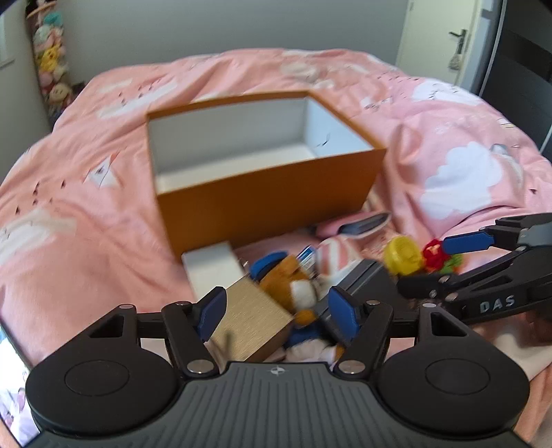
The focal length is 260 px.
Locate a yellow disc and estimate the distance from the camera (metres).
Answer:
[404,254], 0.274 metres

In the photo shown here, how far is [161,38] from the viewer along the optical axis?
137.7 centimetres

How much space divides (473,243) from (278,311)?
0.201 meters

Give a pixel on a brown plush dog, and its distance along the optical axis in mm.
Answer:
[293,286], 241 mm

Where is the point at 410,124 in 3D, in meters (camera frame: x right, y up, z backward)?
(0.269, 0.216, -0.441)

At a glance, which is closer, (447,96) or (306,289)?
(306,289)

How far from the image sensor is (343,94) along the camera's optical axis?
70.2cm

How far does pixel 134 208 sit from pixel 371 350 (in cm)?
36.0

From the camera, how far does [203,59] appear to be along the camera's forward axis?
842mm

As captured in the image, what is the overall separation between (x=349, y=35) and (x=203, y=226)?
243.6 cm

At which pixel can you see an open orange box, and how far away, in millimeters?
(268, 193), 276 millimeters

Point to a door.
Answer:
(449, 38)

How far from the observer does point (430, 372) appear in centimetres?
5.2

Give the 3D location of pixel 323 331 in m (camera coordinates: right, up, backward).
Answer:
(0.042, -0.090, -0.216)

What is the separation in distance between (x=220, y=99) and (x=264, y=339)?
1.169ft

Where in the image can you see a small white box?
[210, 268]

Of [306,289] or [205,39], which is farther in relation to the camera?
[205,39]

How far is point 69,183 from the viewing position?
34.5cm

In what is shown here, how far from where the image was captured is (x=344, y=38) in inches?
70.61

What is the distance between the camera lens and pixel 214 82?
1.823 ft

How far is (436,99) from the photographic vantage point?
440mm

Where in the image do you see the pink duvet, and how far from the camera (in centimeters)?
[86, 206], 31.5 centimeters

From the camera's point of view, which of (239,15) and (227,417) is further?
(239,15)
